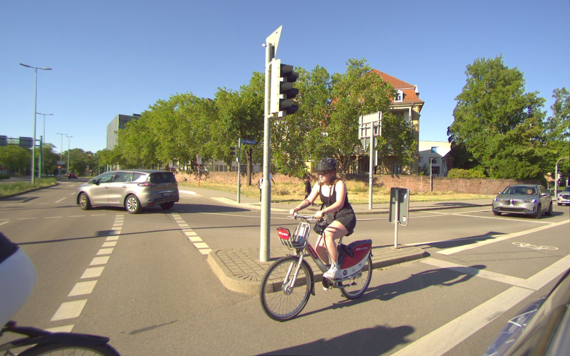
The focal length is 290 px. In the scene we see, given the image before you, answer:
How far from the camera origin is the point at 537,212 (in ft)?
45.1

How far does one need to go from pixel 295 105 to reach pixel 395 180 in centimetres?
4118

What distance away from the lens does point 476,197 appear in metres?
28.0

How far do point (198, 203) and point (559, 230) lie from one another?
562 inches

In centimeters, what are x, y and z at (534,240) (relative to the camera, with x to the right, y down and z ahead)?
(663, 167, 772)

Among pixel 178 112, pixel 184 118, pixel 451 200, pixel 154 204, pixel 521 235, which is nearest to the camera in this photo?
pixel 521 235

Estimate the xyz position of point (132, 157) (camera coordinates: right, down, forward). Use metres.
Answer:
(-34.44, -3.74, 68.21)

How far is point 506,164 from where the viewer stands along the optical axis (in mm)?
45535

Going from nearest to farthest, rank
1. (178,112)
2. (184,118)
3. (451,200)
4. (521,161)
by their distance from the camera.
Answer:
(451,200), (521,161), (178,112), (184,118)

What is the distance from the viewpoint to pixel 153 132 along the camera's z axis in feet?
207

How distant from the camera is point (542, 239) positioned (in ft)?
25.8

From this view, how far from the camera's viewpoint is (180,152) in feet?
185

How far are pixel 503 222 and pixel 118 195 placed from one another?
15126 mm

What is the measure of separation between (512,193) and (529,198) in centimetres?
84

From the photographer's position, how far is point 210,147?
172 ft

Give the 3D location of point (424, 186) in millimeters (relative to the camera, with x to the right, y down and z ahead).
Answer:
(20293, 1665, 41652)

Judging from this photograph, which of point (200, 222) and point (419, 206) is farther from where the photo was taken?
point (419, 206)

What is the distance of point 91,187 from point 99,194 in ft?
2.27

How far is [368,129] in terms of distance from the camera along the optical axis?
16.9 meters

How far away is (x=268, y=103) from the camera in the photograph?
4850 millimetres

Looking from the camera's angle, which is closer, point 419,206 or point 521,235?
point 521,235

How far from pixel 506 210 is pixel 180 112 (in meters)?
55.0

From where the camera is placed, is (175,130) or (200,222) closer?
(200,222)
